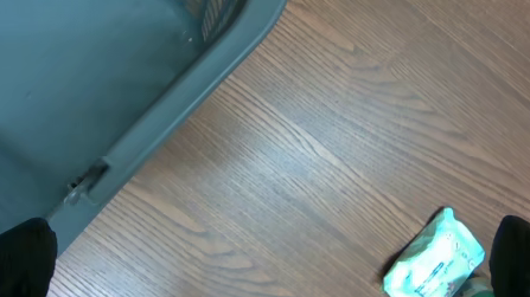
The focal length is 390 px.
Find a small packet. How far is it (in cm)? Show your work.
Pixel: (433, 268)
Opposite edges: (410, 244), (459, 287)
Size in pixels = sqrt((459 - 410)**2 + (287 - 244)**2) = 65 px
Actual size ~ 7.3 cm
Distance from the camera = focal length * actual size / size in pixels = 390 * 7.3 / 65 = 43.8 cm
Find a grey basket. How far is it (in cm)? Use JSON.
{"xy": [81, 2], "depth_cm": 43.5}
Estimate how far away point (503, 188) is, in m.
0.491
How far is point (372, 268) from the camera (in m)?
0.466
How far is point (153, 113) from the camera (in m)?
0.176
